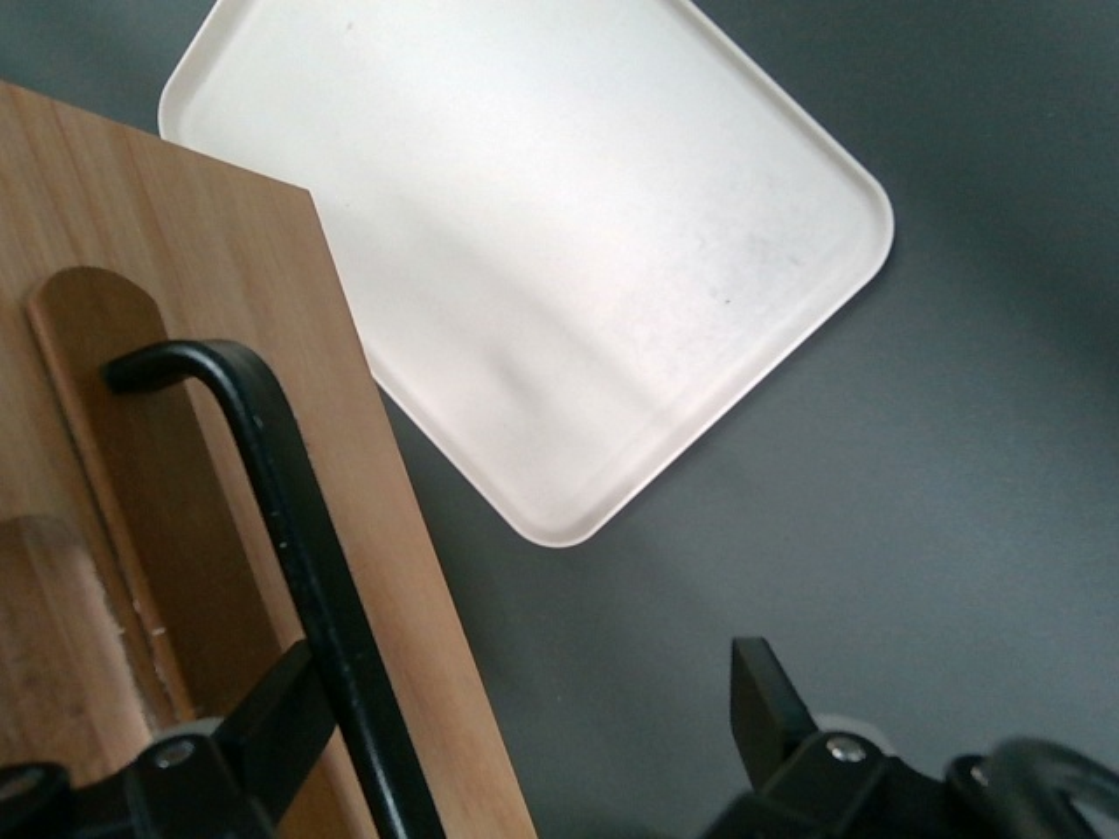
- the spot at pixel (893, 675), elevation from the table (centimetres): 0
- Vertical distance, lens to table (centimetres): 38
